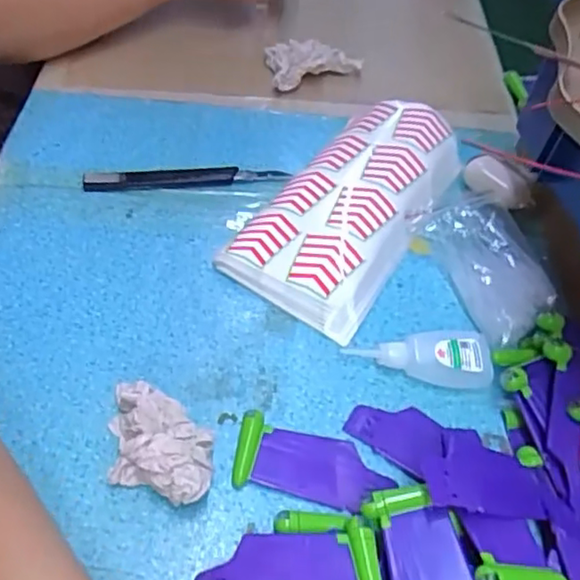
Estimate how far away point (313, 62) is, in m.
0.564
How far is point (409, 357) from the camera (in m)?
0.371
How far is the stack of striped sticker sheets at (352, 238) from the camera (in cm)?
46.4
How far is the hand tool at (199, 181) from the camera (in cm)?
48.8
